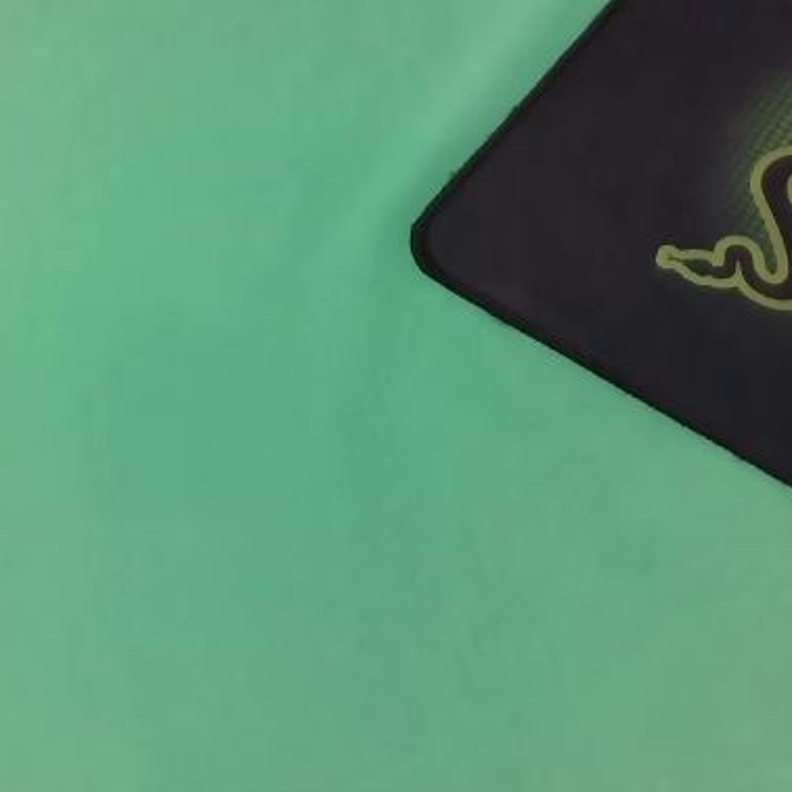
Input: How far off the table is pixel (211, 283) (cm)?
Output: 0.0 cm
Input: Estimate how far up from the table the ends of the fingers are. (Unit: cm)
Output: 22.9 cm
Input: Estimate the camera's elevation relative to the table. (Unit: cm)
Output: 35.0 cm
